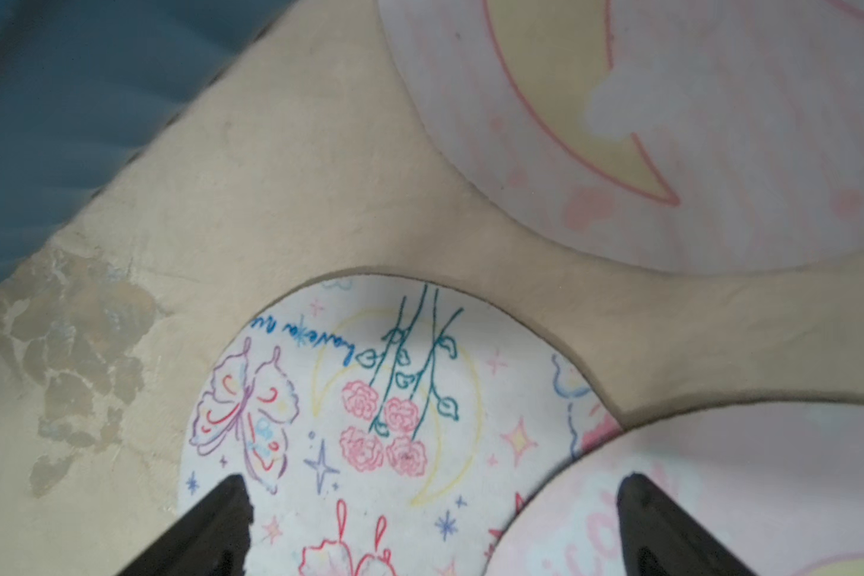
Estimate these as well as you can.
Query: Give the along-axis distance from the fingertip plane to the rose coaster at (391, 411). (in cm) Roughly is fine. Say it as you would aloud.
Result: four centimetres
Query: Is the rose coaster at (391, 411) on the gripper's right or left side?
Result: left
